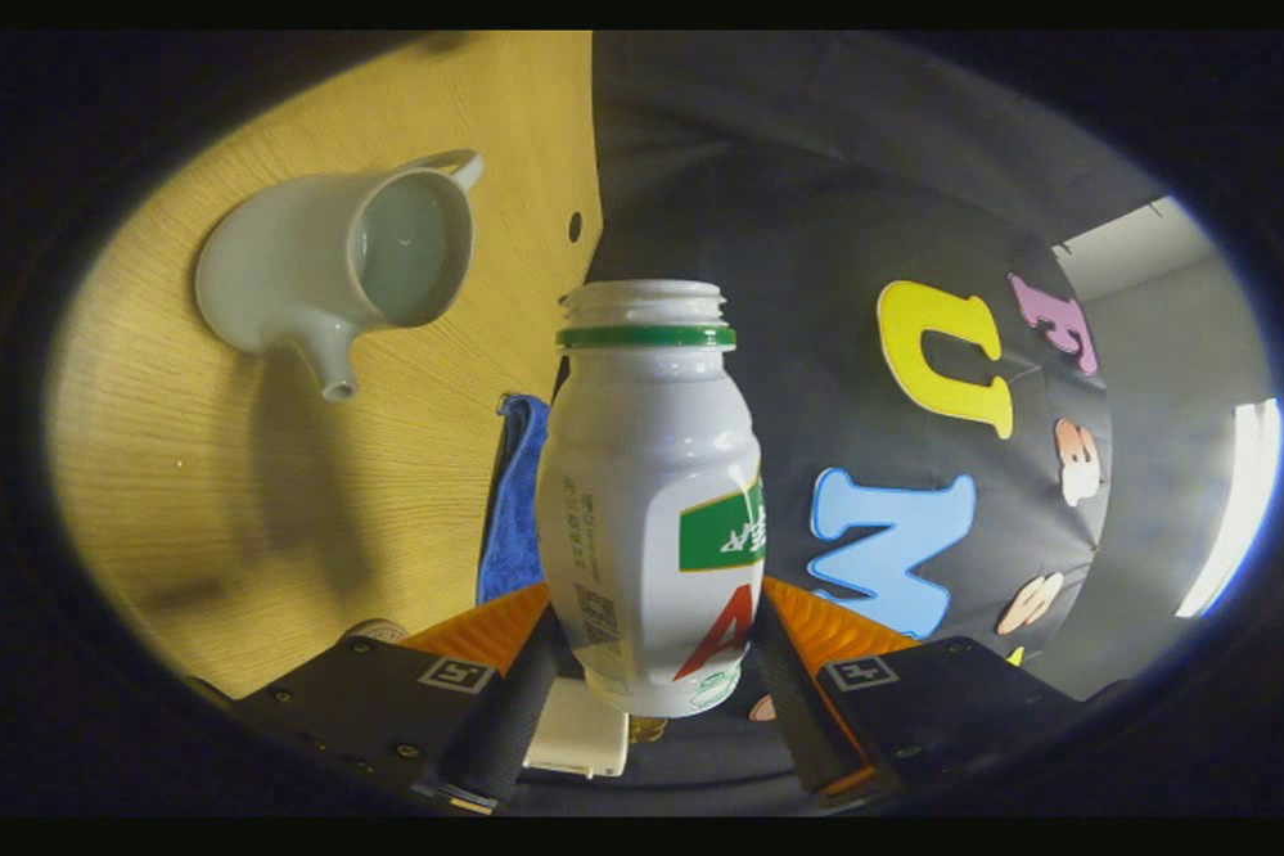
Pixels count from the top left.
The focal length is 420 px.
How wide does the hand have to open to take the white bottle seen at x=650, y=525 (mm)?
~51 millimeters
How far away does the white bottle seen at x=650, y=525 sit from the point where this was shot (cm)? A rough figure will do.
~8 centimeters
